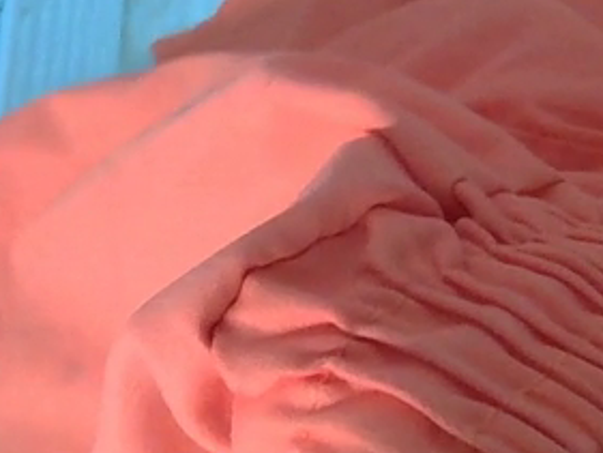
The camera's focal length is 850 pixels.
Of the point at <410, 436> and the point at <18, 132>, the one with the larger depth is the point at <18, 132>.
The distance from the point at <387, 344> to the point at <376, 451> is 1.4 cm.
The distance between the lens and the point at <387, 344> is 9.1 cm.
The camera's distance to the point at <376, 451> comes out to 8.0 cm.
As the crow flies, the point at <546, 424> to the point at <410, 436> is 1.4 cm.
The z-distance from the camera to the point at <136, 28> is 68.4 cm.
